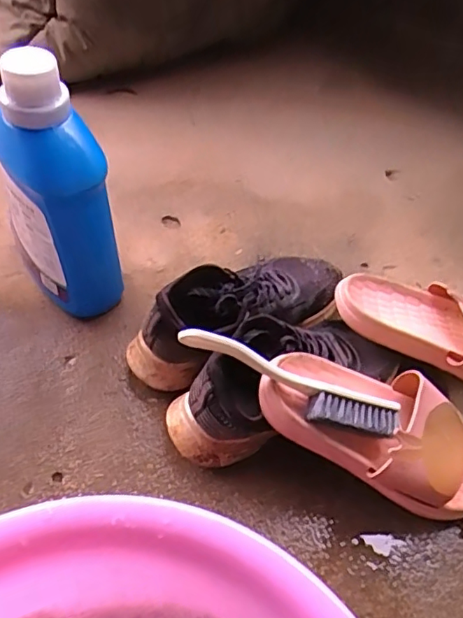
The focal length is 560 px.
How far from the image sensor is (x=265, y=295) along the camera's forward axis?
1.919ft

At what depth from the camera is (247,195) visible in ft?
2.631

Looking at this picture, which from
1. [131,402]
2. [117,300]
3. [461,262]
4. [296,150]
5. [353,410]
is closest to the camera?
[353,410]

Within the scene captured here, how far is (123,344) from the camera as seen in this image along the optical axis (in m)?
0.616

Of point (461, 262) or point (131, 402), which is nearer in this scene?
point (131, 402)

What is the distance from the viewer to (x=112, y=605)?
0.412 m

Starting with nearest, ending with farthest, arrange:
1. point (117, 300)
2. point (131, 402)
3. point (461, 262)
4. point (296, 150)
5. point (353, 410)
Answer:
point (353, 410), point (131, 402), point (117, 300), point (461, 262), point (296, 150)

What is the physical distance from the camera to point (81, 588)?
0.406 metres

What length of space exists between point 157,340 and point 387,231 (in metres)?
0.386

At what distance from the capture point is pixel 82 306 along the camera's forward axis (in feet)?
2.050

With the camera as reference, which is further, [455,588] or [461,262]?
[461,262]

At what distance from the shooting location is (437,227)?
784 mm

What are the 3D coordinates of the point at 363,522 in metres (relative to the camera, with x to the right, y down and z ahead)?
(0.121, 0.196, 0.509)

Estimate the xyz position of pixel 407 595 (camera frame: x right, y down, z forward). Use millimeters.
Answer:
(149, 242, 469)

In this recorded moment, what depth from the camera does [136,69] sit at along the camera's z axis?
0.965 m

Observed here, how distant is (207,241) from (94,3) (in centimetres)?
43.9

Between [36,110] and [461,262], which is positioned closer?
[36,110]

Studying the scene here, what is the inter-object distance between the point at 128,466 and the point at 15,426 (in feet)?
0.394

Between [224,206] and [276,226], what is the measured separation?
8.2cm

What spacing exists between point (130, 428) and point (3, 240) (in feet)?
1.038

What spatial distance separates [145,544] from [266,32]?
94.3cm

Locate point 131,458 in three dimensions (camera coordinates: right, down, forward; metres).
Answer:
(-0.095, 0.144, 0.532)

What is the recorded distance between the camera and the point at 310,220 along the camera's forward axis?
2.503ft
